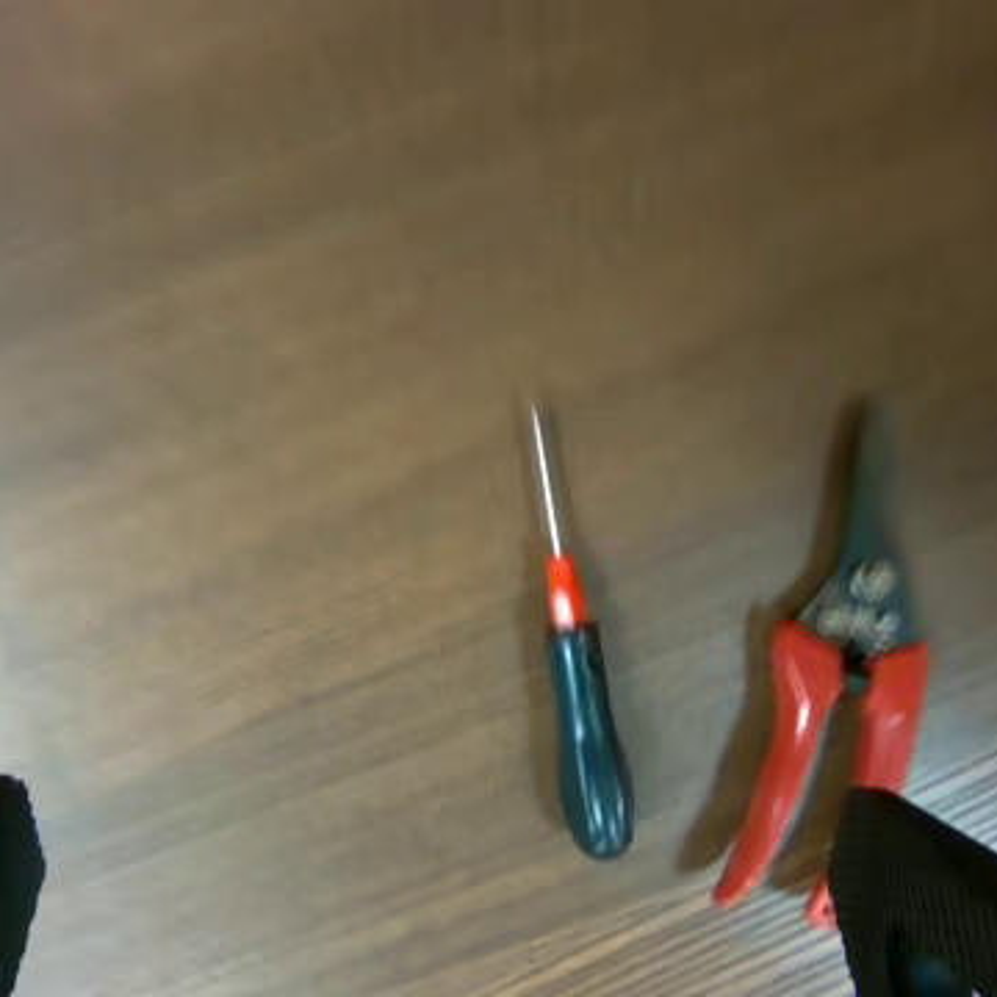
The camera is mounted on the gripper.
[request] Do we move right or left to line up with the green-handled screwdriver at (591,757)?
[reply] right
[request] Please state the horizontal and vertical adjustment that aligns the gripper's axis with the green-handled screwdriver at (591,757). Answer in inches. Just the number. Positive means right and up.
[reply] [2.0, -5.0]
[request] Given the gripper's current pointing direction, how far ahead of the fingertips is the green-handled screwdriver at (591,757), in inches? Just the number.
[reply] 6.2
